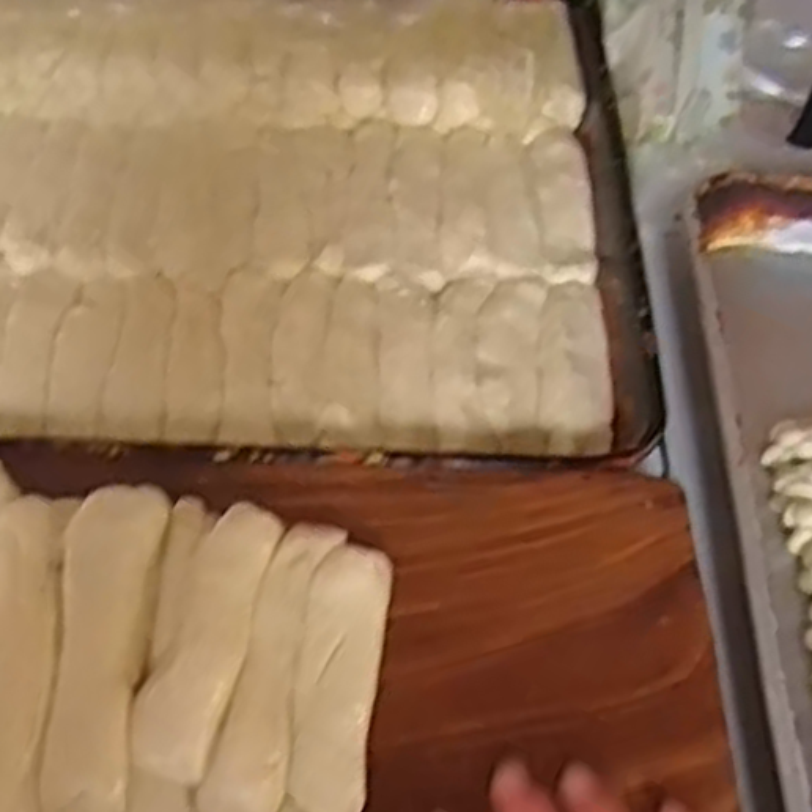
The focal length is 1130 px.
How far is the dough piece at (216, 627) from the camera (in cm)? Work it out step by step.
Edges: (254, 505), (157, 777)
Physical span ≈ 10.6 cm
Span in the image = √((254 − 157)² + (777 − 505)²) = 289 px
Depth = focal length × physical span ÷ span in the image = 1130 × 10.6 ÷ 289 = 41.4 cm
